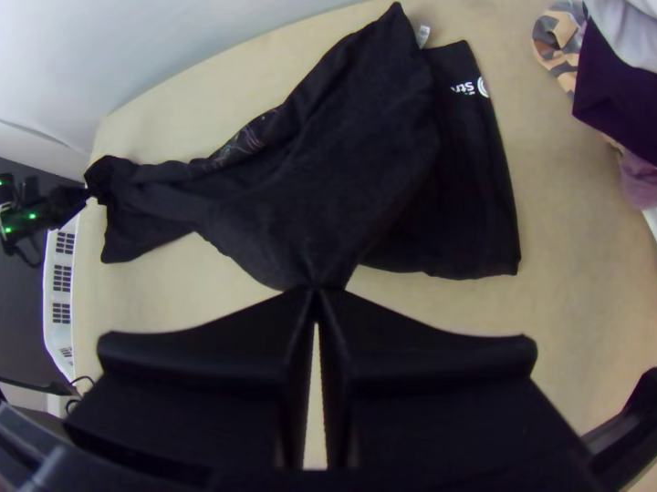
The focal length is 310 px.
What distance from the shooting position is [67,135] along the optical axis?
2.345 feet

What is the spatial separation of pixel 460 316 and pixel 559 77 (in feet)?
0.756

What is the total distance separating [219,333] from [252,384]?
0.018 metres

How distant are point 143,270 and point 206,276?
16.0 centimetres

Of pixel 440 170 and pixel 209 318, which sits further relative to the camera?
pixel 209 318

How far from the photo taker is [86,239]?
582 millimetres

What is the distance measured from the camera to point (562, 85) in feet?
0.638

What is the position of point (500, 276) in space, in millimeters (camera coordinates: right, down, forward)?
(137, 28, 224)

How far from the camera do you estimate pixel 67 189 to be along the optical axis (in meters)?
0.411

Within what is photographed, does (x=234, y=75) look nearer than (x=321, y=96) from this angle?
No

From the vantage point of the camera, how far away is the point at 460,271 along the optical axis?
8.93 inches

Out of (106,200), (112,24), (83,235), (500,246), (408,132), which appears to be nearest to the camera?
(500,246)

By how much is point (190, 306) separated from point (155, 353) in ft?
1.237

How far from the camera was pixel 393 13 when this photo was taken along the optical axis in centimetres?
25.2

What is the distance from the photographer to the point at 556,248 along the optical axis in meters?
0.203

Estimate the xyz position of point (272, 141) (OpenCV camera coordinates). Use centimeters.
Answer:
(-5.7, -10.6, 30.4)

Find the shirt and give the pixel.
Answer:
(318, 192)

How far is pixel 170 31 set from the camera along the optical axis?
385 mm
